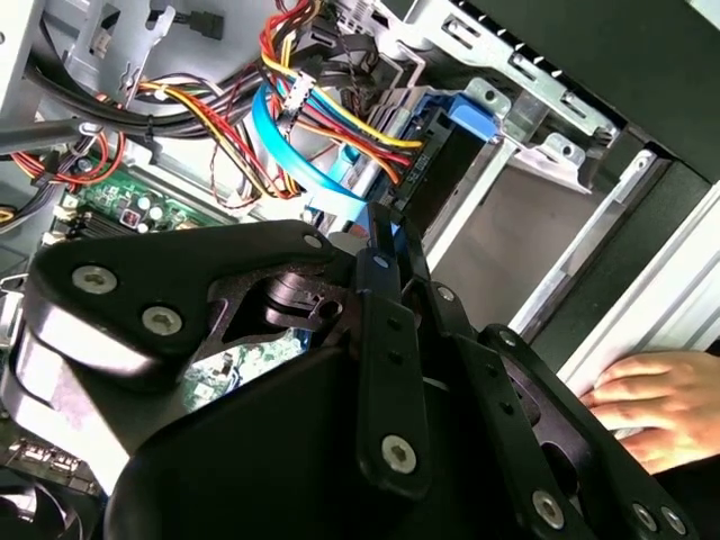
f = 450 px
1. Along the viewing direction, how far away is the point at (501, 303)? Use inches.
8.9 inches.
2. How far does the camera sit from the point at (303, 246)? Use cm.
10.8 centimetres.
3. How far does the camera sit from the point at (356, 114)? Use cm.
26.7 centimetres.
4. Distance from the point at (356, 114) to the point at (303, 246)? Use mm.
182 millimetres.
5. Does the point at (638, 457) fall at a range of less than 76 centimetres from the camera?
Yes.
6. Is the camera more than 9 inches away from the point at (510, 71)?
No.
